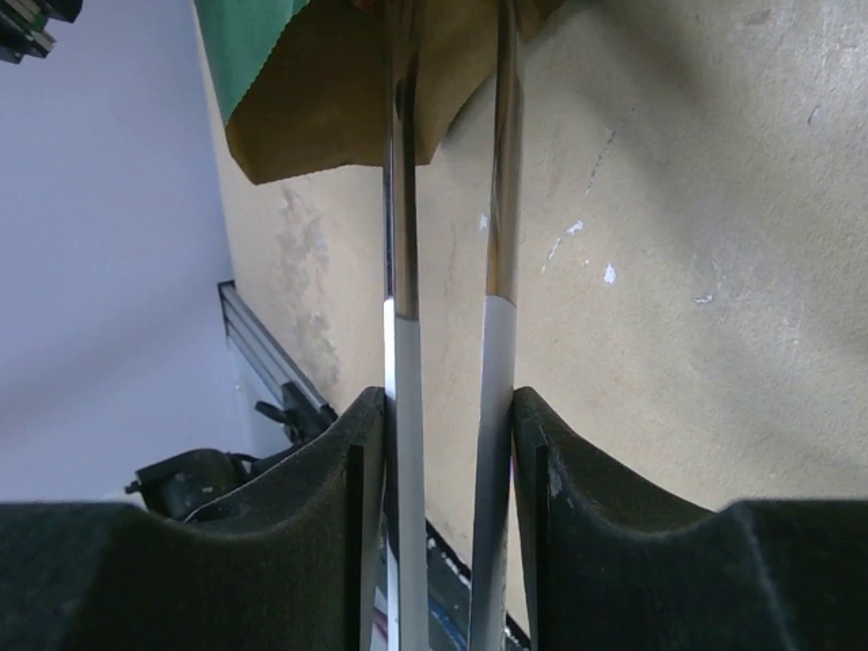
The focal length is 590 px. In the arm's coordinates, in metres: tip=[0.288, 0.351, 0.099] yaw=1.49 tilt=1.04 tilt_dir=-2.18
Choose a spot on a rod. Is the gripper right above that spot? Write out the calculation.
Rod: at (499, 315)
Spot straight below the gripper: (666, 319)
Gap right in the picture ≈ 0.010 m, ignoring height (the point only appears left of the landing spot because of the viewpoint)
Gap up in the picture ≈ 0.025 m
Picture right, in the arm's axes = (cos(yaw), sin(yaw)) = (cos(1.49), sin(1.49)) = (0.081, 0.997)
Picture up, in the arm's axes = (-sin(yaw), cos(yaw)) = (-0.997, 0.081)
Move = gap right × picture right + gap up × picture up = 0.010 × (0.081, 0.997) + 0.025 × (-0.997, 0.081) = (-0.024, 0.012) m
New position = tip + move = (0.288, 0.351) + (-0.024, 0.012) = (0.264, 0.363) m
Distance to move = √((-0.024)² + 0.012²) = 0.027 m
Lined up (within 0.02 m)? 0.027 ≥ 0.02, so no
